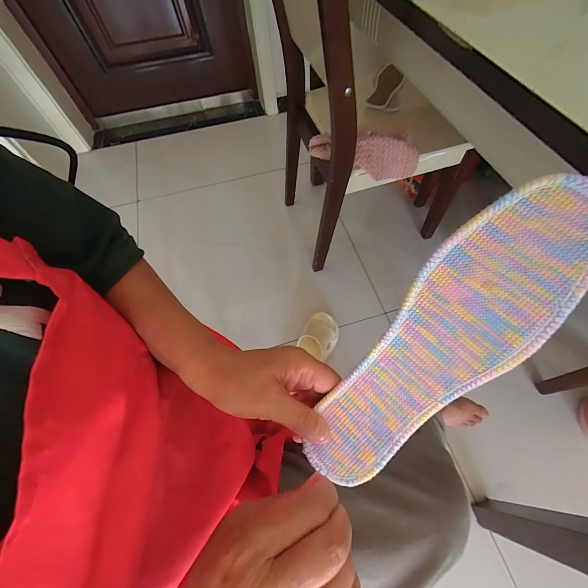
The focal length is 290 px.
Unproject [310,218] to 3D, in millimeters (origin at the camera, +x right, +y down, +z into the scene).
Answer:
(69, -307, 1155)

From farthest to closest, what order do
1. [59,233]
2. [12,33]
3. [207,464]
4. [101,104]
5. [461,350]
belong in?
[101,104]
[12,33]
[207,464]
[59,233]
[461,350]

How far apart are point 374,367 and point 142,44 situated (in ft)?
5.183

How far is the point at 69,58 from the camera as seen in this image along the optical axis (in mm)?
1224

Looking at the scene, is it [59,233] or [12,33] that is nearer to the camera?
[59,233]

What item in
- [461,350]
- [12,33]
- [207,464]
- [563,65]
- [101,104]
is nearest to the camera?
[461,350]

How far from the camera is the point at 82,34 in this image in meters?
1.185

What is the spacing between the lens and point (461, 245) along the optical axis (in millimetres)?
177

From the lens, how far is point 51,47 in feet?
3.897

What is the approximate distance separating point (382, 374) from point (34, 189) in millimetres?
284

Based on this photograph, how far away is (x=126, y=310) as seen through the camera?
24.2 centimetres

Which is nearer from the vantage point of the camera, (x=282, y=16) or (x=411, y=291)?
(x=411, y=291)

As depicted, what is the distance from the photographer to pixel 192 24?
4.021ft

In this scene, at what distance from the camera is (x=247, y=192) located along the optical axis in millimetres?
1251

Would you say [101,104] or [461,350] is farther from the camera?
[101,104]

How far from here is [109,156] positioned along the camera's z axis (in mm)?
1361

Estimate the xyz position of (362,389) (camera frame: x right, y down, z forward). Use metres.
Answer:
(0.051, 0.069, 0.212)

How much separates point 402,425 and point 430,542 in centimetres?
14.0

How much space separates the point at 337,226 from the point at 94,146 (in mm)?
1263

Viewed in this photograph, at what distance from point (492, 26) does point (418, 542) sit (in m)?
0.902

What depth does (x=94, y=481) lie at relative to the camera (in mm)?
181

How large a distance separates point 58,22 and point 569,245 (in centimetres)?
180.8

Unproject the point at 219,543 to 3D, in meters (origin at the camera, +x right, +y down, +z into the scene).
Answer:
(-0.040, 0.137, 0.166)
